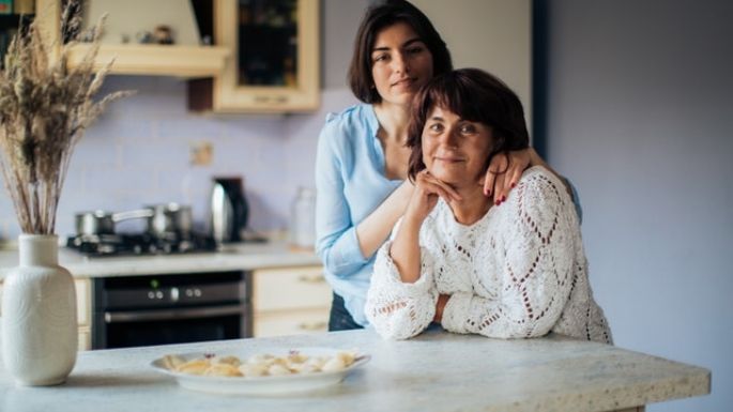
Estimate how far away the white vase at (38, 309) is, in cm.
173.6
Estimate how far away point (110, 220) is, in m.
4.316
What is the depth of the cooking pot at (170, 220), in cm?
444.1
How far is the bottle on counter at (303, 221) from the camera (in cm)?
438.3
